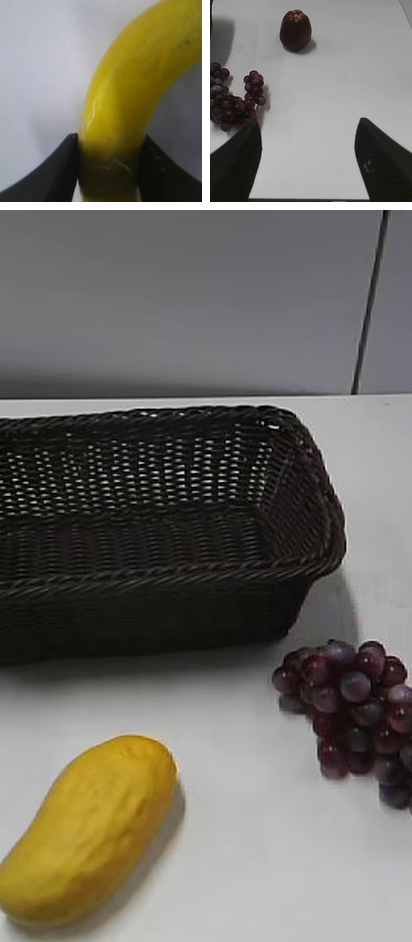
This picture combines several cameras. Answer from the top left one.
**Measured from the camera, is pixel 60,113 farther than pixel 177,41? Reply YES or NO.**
YES

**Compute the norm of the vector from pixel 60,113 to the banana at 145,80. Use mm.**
80 mm

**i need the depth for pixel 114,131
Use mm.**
83 mm

